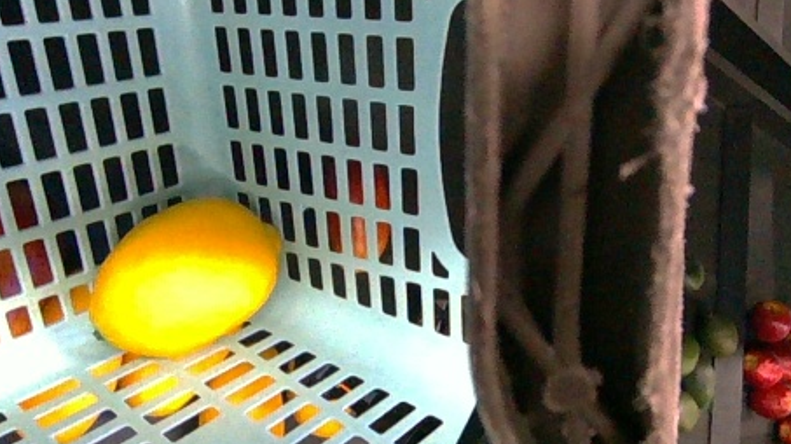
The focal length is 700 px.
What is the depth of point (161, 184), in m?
0.319
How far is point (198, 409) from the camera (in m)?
0.284
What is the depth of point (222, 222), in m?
0.308
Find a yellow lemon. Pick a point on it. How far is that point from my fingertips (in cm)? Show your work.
Where the fingertips would meet: pixel (547, 380), depth: about 10.2 cm
Yellow lemon: pixel (184, 278), depth: about 29.1 cm
Ahead = object depth - fingertip depth = 29.1 - 10.2 = 18.9 cm
Right of the fingertips: about -13.3 cm
Down from the fingertips: about -0.8 cm
Distance = sqrt(ahead^2 + right^2 + down^2) = sqrt(18.9^2 + (-13.3)^2 + (-0.8)^2) = 23.1 cm
